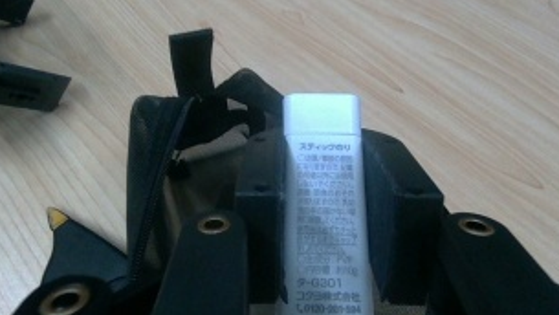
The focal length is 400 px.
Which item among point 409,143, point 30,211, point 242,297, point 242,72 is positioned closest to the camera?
point 242,297

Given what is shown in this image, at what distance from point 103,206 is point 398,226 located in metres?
0.18

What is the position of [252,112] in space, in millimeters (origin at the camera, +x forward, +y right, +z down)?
(204, -14, -23)

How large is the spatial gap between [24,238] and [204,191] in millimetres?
92

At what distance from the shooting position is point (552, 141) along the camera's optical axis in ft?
0.80

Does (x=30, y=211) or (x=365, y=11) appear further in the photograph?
(x=365, y=11)

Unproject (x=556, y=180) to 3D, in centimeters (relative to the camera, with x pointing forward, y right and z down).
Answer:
(22.9, 16.0, 1.3)

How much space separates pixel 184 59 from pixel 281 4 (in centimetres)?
16.2

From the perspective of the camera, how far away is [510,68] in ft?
0.91

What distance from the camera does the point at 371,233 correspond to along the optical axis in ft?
0.30

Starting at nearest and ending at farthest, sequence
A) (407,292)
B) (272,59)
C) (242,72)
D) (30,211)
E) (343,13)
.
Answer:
(407,292)
(242,72)
(30,211)
(272,59)
(343,13)

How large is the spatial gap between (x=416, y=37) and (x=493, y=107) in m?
0.08

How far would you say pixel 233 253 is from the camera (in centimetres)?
6.6

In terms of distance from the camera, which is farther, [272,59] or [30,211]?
[272,59]

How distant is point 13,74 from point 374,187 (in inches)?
8.28

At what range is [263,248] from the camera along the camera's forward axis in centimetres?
7.8

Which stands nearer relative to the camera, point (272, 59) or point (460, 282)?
point (460, 282)

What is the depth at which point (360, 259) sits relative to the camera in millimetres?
90

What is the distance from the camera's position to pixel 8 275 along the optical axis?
19.2cm

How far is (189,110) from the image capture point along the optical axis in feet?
0.58

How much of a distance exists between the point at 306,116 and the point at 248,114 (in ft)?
0.34

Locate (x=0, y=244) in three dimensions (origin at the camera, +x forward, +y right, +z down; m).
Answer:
(0.200, -0.139, 0.043)

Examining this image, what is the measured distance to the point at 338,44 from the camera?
286 millimetres
